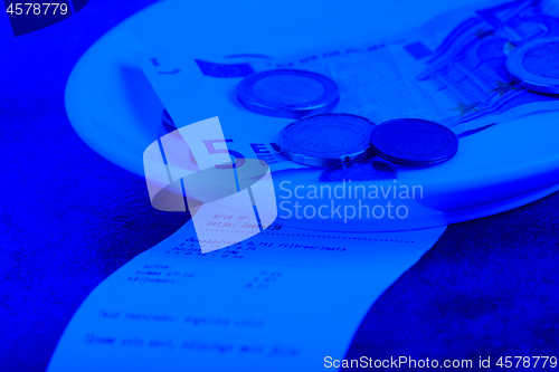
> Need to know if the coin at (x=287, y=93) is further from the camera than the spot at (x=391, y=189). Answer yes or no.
yes
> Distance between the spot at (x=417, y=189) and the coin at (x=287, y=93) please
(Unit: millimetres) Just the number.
69
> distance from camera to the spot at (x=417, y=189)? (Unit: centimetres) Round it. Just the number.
13
